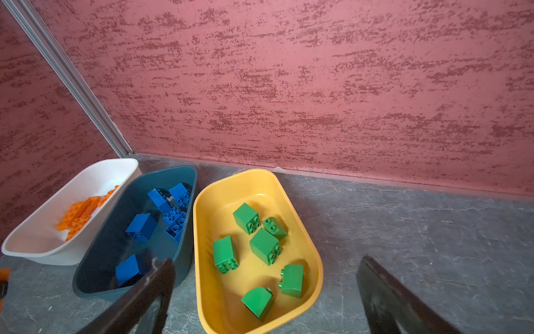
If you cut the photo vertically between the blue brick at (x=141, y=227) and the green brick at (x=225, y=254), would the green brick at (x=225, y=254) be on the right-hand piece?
Yes
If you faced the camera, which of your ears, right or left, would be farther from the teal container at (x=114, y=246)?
Left
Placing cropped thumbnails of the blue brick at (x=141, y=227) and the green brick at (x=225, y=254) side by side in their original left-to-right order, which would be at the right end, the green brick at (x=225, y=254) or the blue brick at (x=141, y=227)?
The green brick
